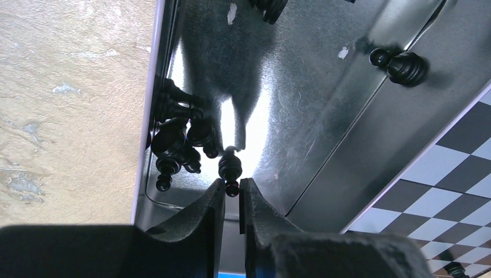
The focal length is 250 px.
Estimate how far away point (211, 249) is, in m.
0.082
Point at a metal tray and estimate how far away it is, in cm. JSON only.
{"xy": [301, 87], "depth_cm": 13.6}
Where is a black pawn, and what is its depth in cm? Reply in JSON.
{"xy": [230, 167], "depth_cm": 15.7}
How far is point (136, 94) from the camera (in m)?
0.132
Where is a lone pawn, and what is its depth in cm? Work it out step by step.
Position in the image: (405, 66)
Opposite edges: (372, 64), (426, 71)
Span in the image = √((426 − 372)² + (71 − 64)²) = 54 px
True span ≈ 2.5 cm
Depth = focal length × true span / span in the image = 250 × 2.5 / 54 = 11.6 cm
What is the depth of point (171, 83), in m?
0.126
